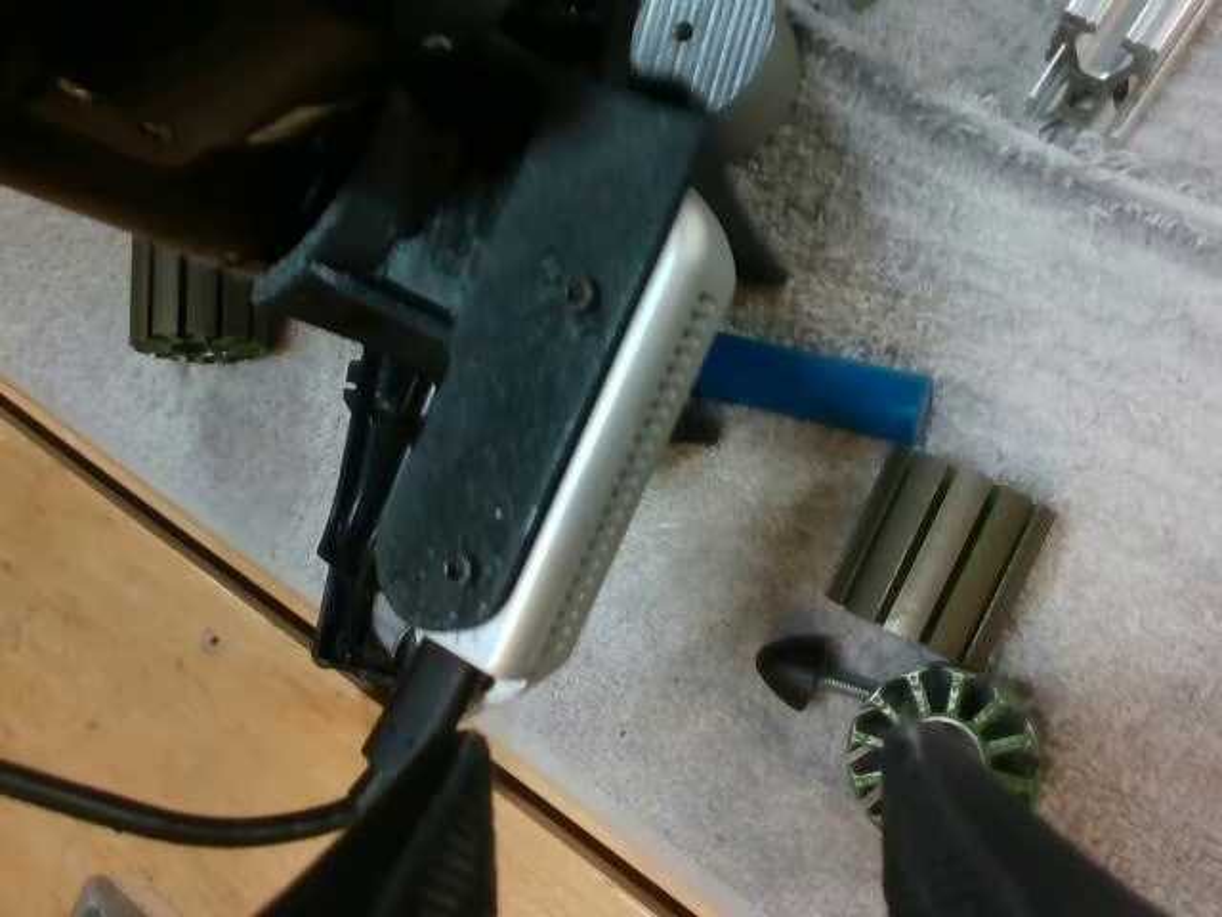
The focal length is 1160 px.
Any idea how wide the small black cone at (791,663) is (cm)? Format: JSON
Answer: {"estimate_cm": 1.8}
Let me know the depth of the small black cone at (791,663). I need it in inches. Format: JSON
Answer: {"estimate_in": 11.4}
